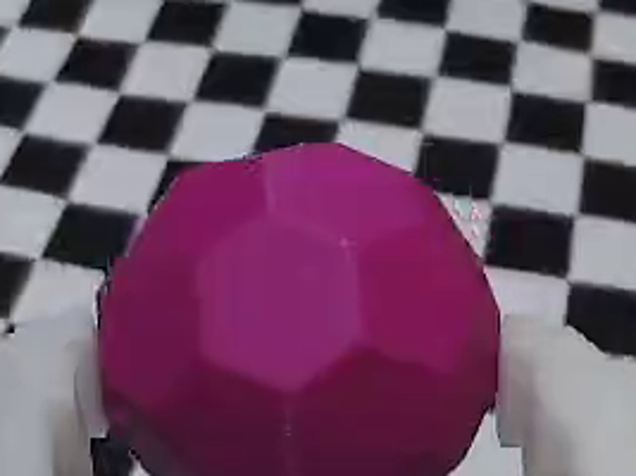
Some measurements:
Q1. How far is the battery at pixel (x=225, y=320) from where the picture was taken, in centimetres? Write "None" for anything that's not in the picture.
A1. None

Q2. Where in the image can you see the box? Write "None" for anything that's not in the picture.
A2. None

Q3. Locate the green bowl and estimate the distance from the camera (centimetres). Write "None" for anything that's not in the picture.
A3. None

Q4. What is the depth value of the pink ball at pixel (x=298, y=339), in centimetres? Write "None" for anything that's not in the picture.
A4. 11 centimetres

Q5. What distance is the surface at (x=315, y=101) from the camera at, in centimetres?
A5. 33 centimetres

